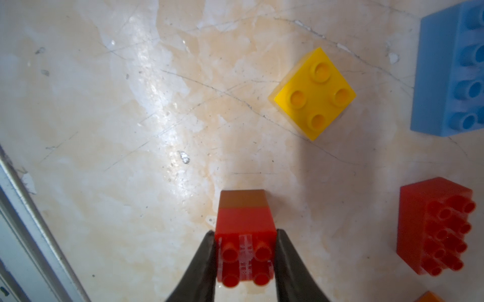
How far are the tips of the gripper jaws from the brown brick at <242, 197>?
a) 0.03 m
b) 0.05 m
a

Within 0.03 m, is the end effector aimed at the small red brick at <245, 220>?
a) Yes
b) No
a

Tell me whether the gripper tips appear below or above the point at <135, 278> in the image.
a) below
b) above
b

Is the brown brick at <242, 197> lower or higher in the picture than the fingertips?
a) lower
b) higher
b

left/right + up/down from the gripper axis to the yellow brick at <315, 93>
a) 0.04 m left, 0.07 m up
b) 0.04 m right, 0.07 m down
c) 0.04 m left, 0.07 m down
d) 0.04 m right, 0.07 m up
d

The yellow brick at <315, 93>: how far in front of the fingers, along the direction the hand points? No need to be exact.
0.03 m

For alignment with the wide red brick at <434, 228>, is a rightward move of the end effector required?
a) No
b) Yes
b

